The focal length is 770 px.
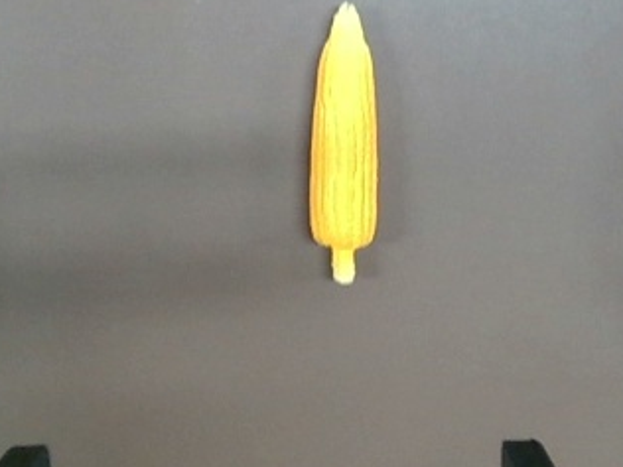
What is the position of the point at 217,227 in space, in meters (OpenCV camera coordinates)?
(-0.074, -0.006, 0.609)

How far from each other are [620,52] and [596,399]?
28.2 cm

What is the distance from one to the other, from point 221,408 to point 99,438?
10.8 centimetres

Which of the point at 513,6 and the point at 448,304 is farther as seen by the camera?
the point at 448,304

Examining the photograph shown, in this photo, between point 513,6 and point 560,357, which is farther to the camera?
point 560,357

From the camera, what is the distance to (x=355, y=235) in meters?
0.568

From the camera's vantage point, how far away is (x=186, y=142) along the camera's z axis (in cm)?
59.3

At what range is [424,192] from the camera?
0.595m

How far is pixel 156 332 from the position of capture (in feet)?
2.077

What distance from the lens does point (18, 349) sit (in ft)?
2.106

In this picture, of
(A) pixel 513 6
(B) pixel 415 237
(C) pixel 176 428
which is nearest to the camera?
(A) pixel 513 6

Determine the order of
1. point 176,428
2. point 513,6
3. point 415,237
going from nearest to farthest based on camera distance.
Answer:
point 513,6, point 415,237, point 176,428

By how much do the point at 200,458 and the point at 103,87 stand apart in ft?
1.042

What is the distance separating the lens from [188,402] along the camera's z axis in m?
0.648

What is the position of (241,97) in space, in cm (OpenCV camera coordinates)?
(-5.4, -10.5, 58.2)

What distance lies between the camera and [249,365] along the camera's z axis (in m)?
0.637

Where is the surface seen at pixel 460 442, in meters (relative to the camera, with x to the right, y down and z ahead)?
(0.124, 0.173, 0.647)

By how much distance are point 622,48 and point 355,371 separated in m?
0.329

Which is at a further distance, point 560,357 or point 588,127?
point 560,357

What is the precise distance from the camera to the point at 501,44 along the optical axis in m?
0.563

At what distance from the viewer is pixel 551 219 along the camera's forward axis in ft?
1.955

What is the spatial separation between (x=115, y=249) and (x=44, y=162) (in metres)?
0.088

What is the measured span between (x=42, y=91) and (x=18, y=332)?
199mm
